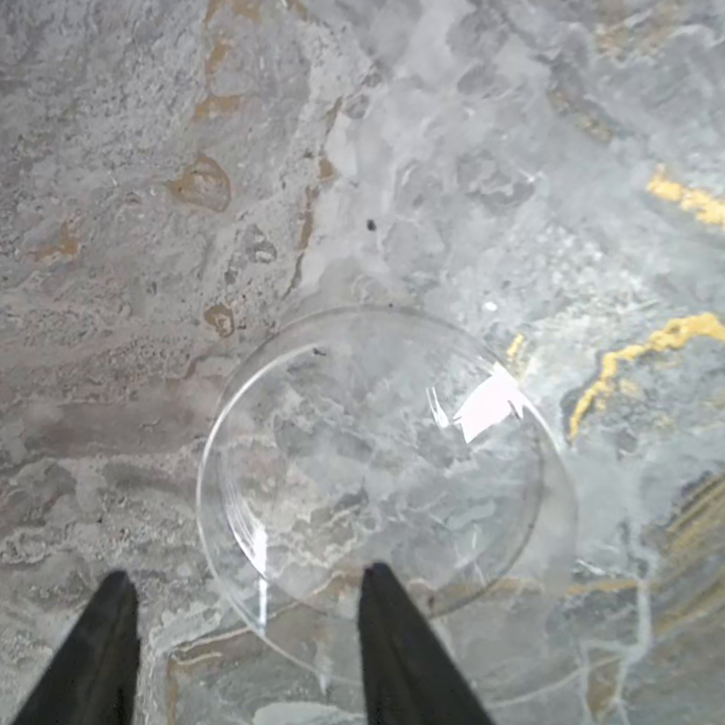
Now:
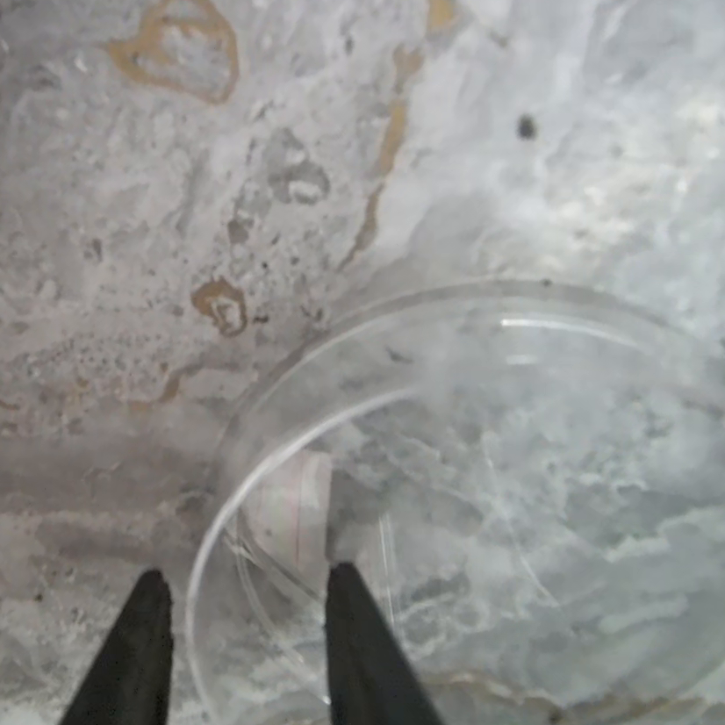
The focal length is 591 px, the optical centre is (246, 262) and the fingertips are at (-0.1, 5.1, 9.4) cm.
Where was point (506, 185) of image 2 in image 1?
[364, 254]
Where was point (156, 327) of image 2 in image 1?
[184, 332]
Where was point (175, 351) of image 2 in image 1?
[194, 346]
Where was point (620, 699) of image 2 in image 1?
[469, 582]
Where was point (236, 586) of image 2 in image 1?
[225, 507]
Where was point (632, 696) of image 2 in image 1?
[475, 580]
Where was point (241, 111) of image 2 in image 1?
[232, 216]
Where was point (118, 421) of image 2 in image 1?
[159, 392]
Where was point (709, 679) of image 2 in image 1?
[518, 564]
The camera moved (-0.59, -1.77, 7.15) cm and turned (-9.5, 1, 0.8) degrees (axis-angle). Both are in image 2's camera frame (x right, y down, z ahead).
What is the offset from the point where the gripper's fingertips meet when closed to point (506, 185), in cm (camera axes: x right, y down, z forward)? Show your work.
In image 1: (364, 254)
Lens distortion: small
With the camera's turn undone = (364, 254) rotated by (9.5, -1, -0.8) degrees = (354, 153)
Disparity in x = 354 - 506 = -152 px
Pixels from centre = 354 - 246 = 108 px
Depth = (focal length · move right - pixels from centre · move ahead) / disparity = (591 · (-0.59) - 108 · 7.15) / (-152) = (-348.69 - 772.2) / (-152) = -1120.89 / (-152) = 7.4 cm
Right of the camera = (x - centre x) · depth / focal length = (506 - 246) · 7.4 / 591 = 3.3 cm
Down from the camera = (y - centre y) · depth / focal length = (185 - 262) · 7.4 / 591 = -1.0 cm
From the fingertips = (right, down, depth) - fingertips = (3.3, -1.0, 7.4) - (-0.1, 5.1, 9.4) = (3.4, -6.1, -2.0) cm
Between the fingers? no
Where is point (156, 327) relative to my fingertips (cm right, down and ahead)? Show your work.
In image 1: (184, 332)
Lens distortion: small
With the camera's turn undone = (184, 332) rotated by (9.5, -1, -0.8) degrees = (174, 235)
Disparity in y = 235 - 327 = -92 px
Pixels from centre = 235 - 262 = -27 px
Depth = (focal length · move down - pixels from centre · move ahead) / disparity = (591 · (-1.77) - (-27) · 7.15) / (-92) = (-1046.07 - (-193.05)) / (-92) = -853.02 / (-92) = 9.3 cm
Right of the camera = (x - centre x) · depth / focal length = (156 - 246) · 9.3 / 591 = -1.4 cm
Down from the camera = (y - centre y) · depth / focal length = (327 - 262) · 9.3 / 591 = 1.0 cm
From the fingertips = (right, down, depth) - fingertips = (-1.4, 1.0, 9.3) - (-0.1, 5.1, 9.4) = (-1.3, -4.1, -0.1) cm
Between the fingers? no
